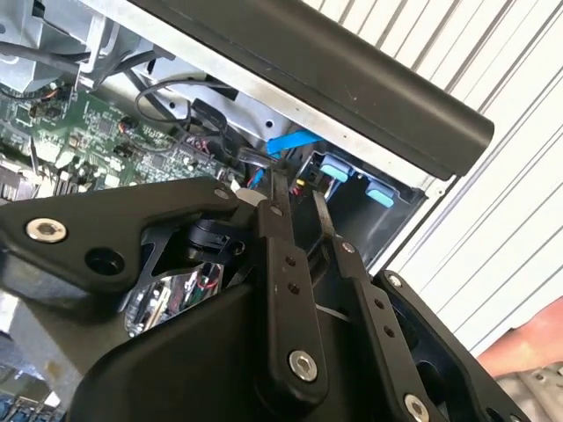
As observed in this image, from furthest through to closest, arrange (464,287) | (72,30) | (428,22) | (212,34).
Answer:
(464,287)
(428,22)
(72,30)
(212,34)

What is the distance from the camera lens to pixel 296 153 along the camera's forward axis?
0.212 m

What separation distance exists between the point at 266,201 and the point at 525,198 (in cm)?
33.8

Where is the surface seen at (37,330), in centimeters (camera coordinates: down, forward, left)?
(2.2, 6.4, 4.5)

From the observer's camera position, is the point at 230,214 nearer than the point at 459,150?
Yes

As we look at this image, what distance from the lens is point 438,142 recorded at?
0.178 m

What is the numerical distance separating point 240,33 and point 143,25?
4.6cm

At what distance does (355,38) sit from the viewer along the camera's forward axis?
6.61 inches

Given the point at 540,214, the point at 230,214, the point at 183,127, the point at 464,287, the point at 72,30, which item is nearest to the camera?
the point at 230,214

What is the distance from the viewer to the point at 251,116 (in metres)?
0.249

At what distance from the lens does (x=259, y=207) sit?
0.412 ft

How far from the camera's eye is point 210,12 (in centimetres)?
15.8

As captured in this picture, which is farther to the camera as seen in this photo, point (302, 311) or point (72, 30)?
point (72, 30)

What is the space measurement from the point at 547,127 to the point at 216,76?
317 millimetres

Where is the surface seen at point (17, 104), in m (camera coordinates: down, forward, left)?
(-0.103, 0.336, 0.257)

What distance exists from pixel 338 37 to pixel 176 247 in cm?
12.4

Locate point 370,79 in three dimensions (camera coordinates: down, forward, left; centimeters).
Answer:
(-6.3, 16.9, -4.4)

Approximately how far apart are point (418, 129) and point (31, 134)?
1.199 ft

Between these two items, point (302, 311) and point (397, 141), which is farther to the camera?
point (397, 141)

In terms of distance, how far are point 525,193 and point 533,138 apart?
0.188 ft

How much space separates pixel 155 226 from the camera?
9.1 cm

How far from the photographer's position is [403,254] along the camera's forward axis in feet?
1.284

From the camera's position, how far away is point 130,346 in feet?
0.203
